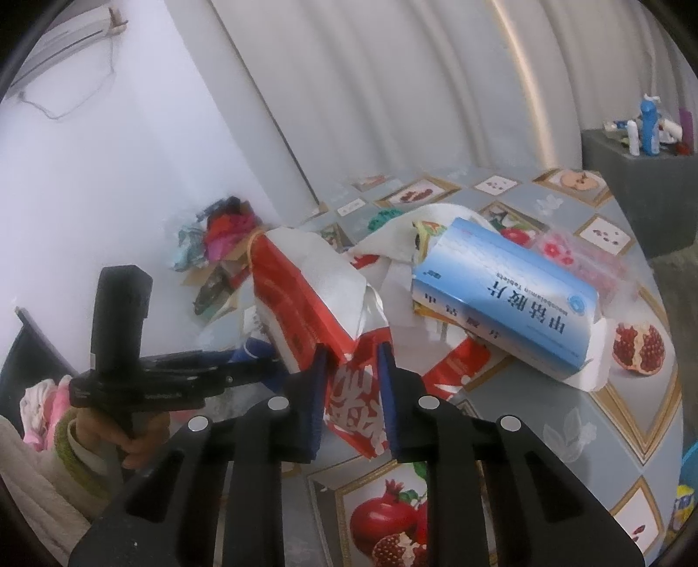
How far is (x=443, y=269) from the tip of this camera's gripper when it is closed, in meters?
0.087

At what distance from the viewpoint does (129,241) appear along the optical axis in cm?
108.9

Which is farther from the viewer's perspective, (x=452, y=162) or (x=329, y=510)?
(x=452, y=162)

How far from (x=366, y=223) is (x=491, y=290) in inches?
12.91

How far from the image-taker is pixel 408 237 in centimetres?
23.9

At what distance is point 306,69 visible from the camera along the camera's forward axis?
2.966 ft

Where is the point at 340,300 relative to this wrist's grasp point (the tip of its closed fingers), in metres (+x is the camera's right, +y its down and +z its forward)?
(-0.008, -0.031, 0.001)

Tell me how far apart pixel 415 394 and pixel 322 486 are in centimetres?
14.0

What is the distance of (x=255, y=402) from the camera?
0.251 metres

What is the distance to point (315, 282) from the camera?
13.9 cm

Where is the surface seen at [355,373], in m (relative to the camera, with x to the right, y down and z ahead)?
(0.000, 0.041, 0.126)

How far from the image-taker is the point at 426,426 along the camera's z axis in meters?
0.073

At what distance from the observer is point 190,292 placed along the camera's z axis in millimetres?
1370

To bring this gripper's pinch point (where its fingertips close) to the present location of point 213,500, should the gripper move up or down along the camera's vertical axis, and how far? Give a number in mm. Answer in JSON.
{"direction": "down", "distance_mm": 22}

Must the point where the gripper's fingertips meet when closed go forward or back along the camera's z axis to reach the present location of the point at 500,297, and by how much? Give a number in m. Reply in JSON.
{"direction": "forward", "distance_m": 0.023}

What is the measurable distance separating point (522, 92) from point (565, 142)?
0.236m

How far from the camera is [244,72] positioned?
3.237 ft

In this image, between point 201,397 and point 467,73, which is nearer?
point 201,397

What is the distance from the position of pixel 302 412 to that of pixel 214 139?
1415 mm

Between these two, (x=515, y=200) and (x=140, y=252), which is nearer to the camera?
(x=515, y=200)

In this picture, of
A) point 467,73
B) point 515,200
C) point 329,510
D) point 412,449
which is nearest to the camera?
point 412,449

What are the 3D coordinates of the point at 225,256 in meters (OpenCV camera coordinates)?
(-0.623, -0.158, 1.187)

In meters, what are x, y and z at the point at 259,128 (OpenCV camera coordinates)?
(-0.482, -0.812, 1.127)

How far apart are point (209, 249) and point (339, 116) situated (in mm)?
899

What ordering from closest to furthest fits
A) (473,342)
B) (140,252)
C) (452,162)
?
1. (473,342)
2. (452,162)
3. (140,252)

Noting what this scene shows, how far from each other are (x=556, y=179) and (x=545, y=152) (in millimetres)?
660

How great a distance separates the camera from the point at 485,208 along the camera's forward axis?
0.338 meters
